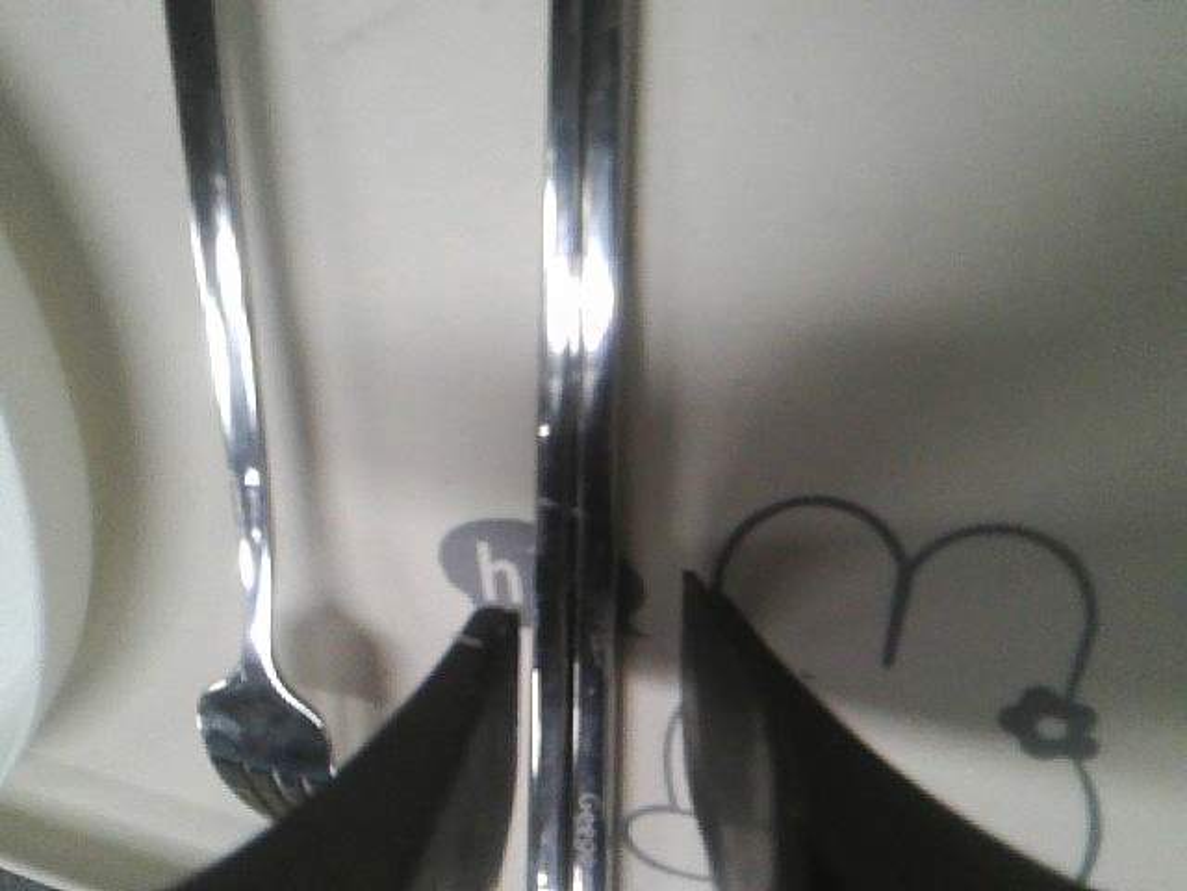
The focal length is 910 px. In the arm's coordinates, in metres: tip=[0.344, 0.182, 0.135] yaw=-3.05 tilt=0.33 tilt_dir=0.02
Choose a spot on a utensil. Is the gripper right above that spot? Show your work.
Utensil: pixel (575, 723)
Where the gripper would land: (649, 604)
Offset right in the picture ≈ -0.011 m
Offset up in the picture ≈ -0.021 m
Picture right, in the arm's axes = (cos(yaw), sin(yaw)) = (cos(-3.05), sin(-3.05)) = (-0.996, -0.091)
Picture up, in the arm's axes = (-sin(yaw), cos(yaw)) = (0.091, -0.996)
Move = offset right * picture right + offset up * picture up = -0.011 * (-0.996, -0.091) + (-0.021) * (0.091, -0.996) = (0.009, 0.022) m
Goal = tip + move = (0.344, 0.182) + (0.009, 0.022) = (0.353, 0.204) m
Length of the move = sqrt(0.009^2 + 0.022^2) = 0.024 m
Lined up (within 0.02 m)? 0.024 >= 0.02, so no
